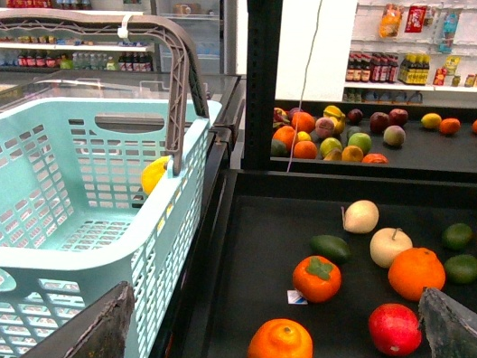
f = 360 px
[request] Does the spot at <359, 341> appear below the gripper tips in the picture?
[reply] Yes.
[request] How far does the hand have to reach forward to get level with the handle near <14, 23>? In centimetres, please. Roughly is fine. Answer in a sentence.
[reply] Projected onto the approach axis, the distance from the fingertips to the handle near <14, 23> comes to 28 centimetres.
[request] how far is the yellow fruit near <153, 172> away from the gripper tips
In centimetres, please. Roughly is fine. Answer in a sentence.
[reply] The separation between the fingertips and the yellow fruit near <153, 172> measures 43 centimetres.
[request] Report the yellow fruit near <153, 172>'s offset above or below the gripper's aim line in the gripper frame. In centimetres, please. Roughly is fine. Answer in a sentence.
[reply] For the arm to point straight at the yellow fruit near <153, 172>, its up/down shift in gripper coordinates is 12 centimetres down.
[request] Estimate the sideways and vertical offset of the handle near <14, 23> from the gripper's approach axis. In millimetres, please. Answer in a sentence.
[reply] In the end effector's frame, pointing the fingers straight at the handle near <14, 23> calls for a shift of 207 millimetres left and 63 millimetres up.
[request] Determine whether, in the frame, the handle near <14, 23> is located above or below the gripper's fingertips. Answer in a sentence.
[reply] In the frame, the handle near <14, 23> is above the gripper's fingertips.
